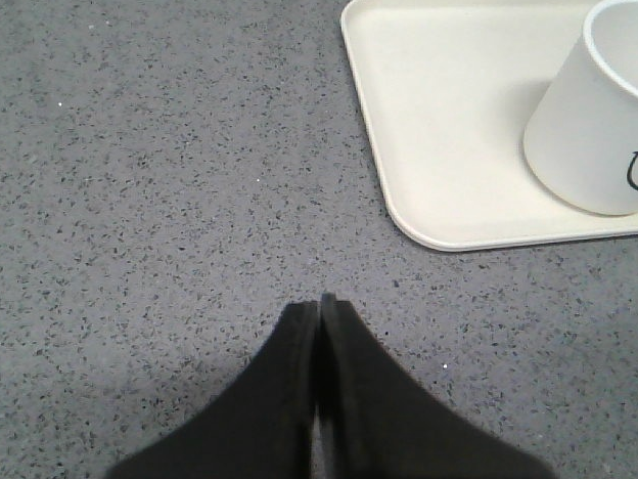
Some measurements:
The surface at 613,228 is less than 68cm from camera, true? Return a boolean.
True
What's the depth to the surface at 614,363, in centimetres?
Around 25.7cm.
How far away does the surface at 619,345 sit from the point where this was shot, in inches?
Somewhere near 10.3in.
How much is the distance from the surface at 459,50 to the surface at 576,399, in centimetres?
24.6cm or so.
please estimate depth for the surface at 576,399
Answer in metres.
About 0.246m from the camera.
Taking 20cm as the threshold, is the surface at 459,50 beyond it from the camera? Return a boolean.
True
